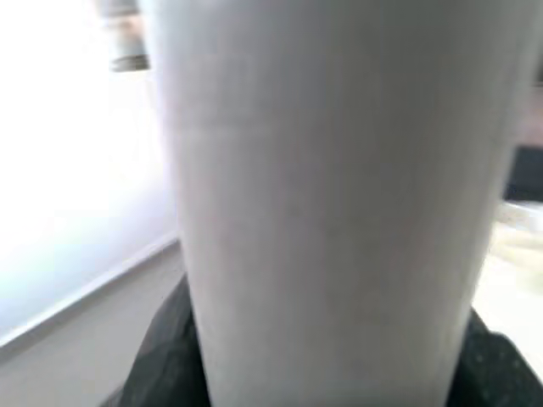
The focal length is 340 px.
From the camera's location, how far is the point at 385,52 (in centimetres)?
4.3

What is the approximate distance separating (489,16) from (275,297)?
0.05 meters

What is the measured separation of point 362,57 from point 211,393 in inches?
2.49

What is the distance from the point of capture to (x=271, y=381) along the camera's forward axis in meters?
0.06

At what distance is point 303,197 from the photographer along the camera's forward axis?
50 mm

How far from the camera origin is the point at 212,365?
63 mm

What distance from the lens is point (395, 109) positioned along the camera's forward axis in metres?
0.04

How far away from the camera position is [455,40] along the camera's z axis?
43 mm

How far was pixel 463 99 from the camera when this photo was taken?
1.82 inches

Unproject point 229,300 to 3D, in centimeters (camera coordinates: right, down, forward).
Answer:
(-0.8, 1.8, 6.0)

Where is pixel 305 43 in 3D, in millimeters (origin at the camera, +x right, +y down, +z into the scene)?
(4, -19, 42)

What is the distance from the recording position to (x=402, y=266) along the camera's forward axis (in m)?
0.06

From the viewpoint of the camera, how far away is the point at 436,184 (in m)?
0.05

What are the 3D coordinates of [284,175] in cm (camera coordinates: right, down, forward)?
(0.2, -0.3, 4.9)

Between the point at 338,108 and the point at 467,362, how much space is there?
0.05m

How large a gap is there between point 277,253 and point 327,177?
0.01 metres

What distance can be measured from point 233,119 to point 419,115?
25 mm
